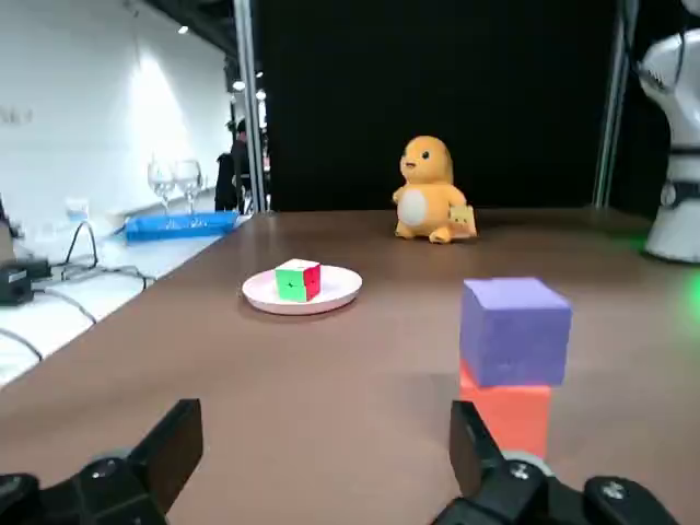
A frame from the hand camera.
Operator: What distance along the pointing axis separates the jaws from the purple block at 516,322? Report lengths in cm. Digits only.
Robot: 12.9
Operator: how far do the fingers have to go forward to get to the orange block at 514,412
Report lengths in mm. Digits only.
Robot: 139
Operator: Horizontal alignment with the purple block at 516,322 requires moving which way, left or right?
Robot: right
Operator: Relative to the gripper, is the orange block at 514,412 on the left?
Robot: No
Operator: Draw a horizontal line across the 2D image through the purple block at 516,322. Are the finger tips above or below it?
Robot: Below
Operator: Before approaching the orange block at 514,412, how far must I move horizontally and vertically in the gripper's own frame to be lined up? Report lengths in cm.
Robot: right 12.2, down 7.0
